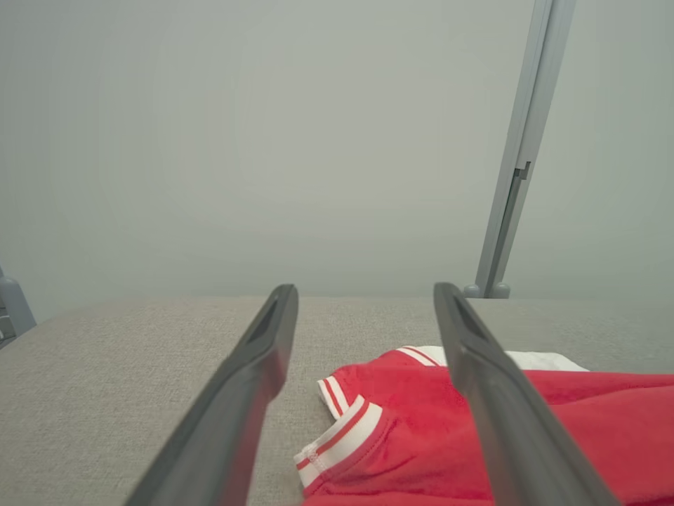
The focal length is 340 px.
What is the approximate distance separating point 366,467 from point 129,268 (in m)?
0.695

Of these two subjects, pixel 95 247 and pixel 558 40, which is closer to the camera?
pixel 558 40

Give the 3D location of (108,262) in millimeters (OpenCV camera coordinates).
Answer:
(-448, 20, 719)

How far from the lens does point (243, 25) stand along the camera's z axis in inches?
21.76

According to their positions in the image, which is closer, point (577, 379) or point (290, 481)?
point (290, 481)

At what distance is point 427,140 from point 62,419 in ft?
1.969

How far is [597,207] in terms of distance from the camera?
653 mm

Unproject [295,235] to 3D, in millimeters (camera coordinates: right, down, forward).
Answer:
(-80, -33, 689)

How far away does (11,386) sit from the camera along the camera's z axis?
0.295m

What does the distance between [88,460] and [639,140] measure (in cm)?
89.6

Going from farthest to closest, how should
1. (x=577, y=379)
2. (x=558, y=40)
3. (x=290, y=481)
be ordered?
(x=558, y=40) > (x=577, y=379) > (x=290, y=481)

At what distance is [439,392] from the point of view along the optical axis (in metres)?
0.246

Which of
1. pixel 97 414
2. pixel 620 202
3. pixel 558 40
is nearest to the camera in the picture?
pixel 97 414

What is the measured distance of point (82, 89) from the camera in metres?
0.593

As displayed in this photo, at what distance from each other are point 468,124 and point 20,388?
0.671 m

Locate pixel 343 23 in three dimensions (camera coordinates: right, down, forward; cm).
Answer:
(1.1, -35.7, 54.7)

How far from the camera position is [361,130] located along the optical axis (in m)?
0.608

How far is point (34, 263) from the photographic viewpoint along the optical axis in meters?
0.721

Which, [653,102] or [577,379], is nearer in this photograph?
[577,379]

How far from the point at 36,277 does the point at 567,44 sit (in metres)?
1.085

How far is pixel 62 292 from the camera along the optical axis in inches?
29.38

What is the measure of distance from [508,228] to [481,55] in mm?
324

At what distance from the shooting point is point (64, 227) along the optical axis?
69.0 cm
